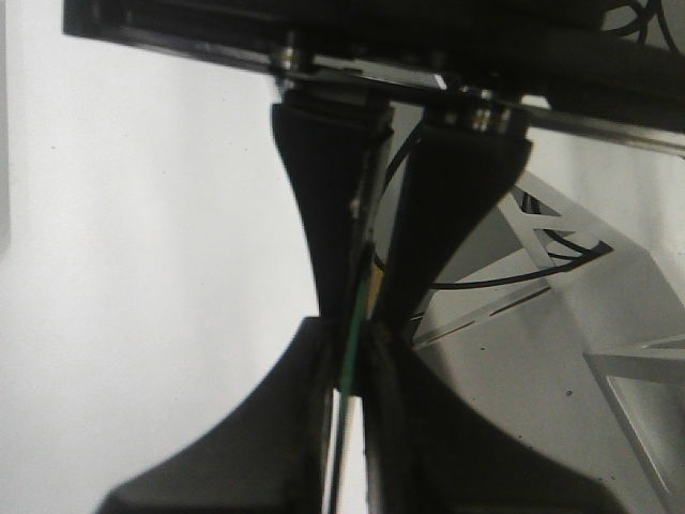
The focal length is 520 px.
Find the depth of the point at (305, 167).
From where the picture was taken, the point at (305, 167) is about 11.1 cm away.

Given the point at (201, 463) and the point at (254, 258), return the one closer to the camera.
The nearer to the camera, of the point at (201, 463) and the point at (254, 258), is the point at (201, 463).

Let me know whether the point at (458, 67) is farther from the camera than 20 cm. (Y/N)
N

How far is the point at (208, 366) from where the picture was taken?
The distance between the camera and the point at (208, 366) comes out to 28.1 cm.

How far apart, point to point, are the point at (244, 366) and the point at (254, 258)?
From the point at (244, 366) to the point at (254, 258) it is 6.4 cm.

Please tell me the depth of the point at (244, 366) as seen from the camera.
The depth of the point at (244, 366) is 28.3 cm.

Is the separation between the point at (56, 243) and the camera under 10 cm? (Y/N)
N

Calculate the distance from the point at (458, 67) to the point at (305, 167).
From the point at (458, 67) to the point at (305, 167) it is 3.6 cm.

